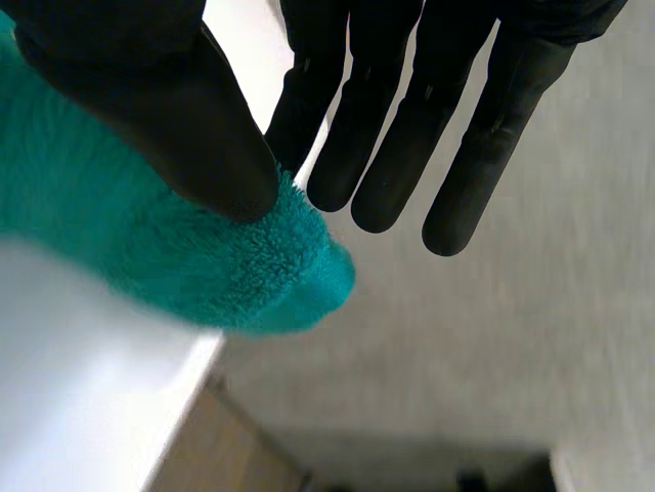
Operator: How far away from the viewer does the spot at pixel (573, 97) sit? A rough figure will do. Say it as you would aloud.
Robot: Fifty-seven centimetres.
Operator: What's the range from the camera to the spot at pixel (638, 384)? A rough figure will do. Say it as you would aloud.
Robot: Eighty-four centimetres.
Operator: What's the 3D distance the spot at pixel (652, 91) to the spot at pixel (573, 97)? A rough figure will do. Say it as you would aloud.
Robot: Ten centimetres.
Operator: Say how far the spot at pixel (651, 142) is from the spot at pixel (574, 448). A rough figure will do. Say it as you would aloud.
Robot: Eighty centimetres.
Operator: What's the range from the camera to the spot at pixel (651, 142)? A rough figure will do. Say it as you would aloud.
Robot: Fifty-nine centimetres.
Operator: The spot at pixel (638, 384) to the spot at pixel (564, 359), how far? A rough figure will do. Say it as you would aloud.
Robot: Sixteen centimetres.
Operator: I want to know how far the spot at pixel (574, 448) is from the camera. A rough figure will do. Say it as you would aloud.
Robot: One hundred centimetres.
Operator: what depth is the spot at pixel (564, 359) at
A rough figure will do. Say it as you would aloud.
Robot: Eighty-five centimetres.
